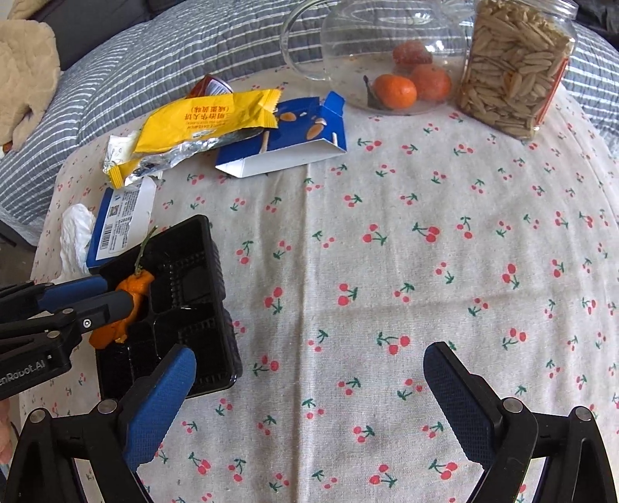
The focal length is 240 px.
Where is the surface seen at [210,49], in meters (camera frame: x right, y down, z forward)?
(-0.126, -0.267, 0.273)

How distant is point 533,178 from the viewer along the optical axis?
177 mm

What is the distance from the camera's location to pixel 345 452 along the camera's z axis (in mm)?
134

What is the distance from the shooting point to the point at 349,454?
13.3 cm

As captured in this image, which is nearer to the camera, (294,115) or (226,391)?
(226,391)

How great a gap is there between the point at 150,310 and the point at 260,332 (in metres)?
0.075

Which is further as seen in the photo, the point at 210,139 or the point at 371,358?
the point at 210,139

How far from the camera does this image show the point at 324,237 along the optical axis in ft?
0.613

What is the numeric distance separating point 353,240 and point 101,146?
1.229ft

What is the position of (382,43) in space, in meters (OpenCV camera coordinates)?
(0.055, -0.167, 0.169)

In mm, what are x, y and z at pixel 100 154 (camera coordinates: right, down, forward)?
(-288, -146, 294)

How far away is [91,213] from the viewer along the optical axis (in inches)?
9.00

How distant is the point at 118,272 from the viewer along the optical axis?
188 mm

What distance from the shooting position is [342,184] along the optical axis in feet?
0.658

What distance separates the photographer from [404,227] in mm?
180

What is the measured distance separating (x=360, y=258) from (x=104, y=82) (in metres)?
0.516

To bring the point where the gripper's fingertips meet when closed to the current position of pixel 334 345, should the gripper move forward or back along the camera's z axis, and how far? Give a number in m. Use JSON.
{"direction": "forward", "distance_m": 0.031}

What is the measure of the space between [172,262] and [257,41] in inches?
10.68

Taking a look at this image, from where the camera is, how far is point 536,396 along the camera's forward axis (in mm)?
122

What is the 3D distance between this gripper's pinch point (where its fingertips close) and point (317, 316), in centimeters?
3.9

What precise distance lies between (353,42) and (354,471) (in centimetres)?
29.5

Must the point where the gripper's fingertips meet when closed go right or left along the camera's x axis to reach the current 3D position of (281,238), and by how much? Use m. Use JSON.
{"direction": "left", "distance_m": 0.021}

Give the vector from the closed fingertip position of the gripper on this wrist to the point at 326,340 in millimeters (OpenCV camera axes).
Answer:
(8, 10, 33)

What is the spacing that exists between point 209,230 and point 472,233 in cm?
17.3
